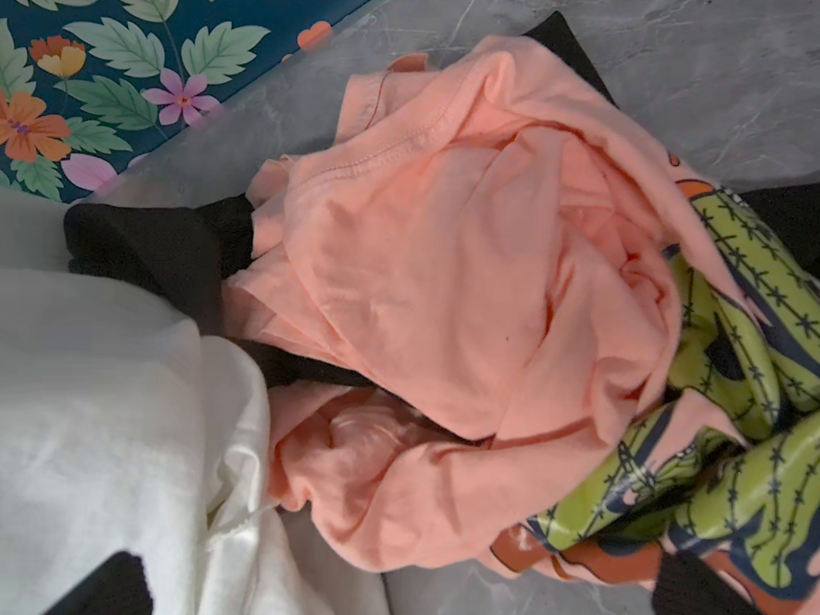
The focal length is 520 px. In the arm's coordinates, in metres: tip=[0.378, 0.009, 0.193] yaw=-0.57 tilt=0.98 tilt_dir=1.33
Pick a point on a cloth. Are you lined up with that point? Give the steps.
Cloth: pixel (495, 255)
Where the gripper would land if lowered vertically: (540, 553)
Gap right in the image ~ 0.004 m
Gap up in the image ~ 0.101 m
Image right, in the arm's axes = (cos(yaw), sin(yaw)) = (cos(-0.57), sin(-0.57)) = (0.842, -0.540)
Image up, in the arm's axes = (-sin(yaw), cos(yaw)) = (0.540, 0.842)
Move = gap right * image right + gap up * image up = 0.004 * (0.842, -0.540) + 0.101 * (0.540, 0.842) = (0.058, 0.083) m
New position = tip + move = (0.378, 0.009) + (0.058, 0.083) = (0.436, 0.092) m
Length of the move = sqrt(0.058**2 + 0.083**2) = 0.101 m
Lined up (within 0.02 m)? 0.101 >= 0.02, so no
